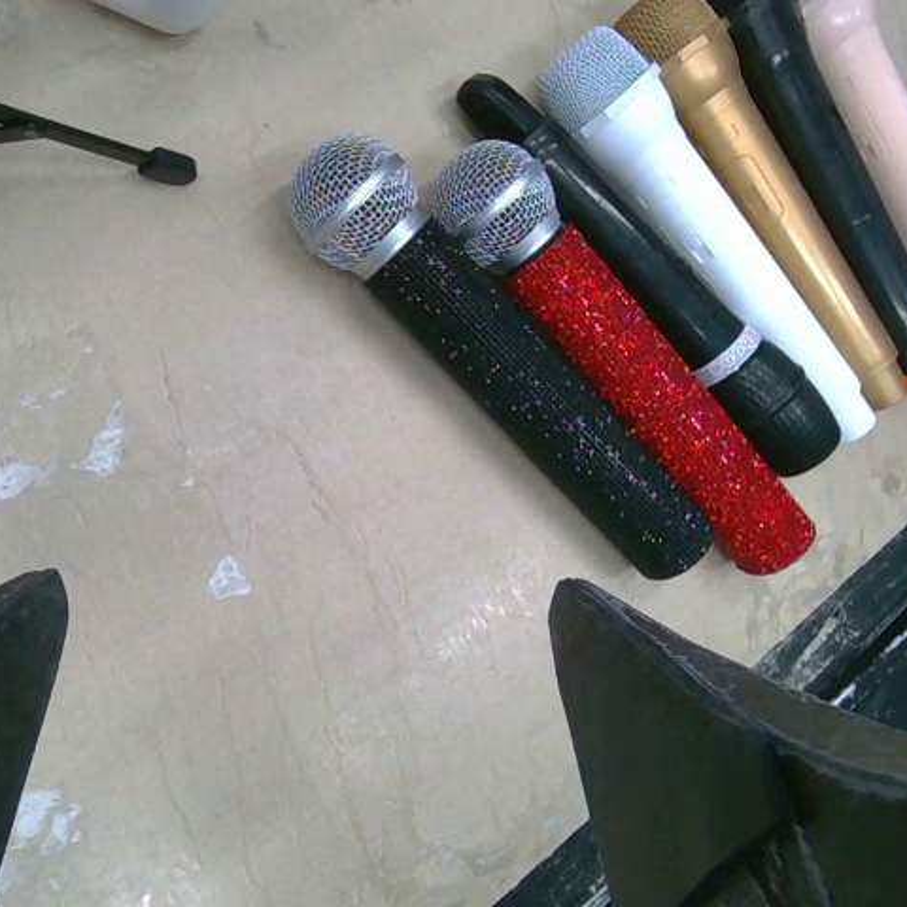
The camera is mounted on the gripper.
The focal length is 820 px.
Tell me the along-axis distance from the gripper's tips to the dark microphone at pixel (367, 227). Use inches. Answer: 7.5 inches
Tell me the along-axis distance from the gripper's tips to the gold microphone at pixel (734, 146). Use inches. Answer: 11.2 inches
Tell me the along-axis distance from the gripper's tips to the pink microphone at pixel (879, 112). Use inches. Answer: 12.6 inches
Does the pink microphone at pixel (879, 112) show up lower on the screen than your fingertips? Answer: no
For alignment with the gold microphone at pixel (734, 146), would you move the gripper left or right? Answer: right
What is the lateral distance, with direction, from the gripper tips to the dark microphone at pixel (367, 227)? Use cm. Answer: right: 1.5 centimeters
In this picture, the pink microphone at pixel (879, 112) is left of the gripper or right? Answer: right
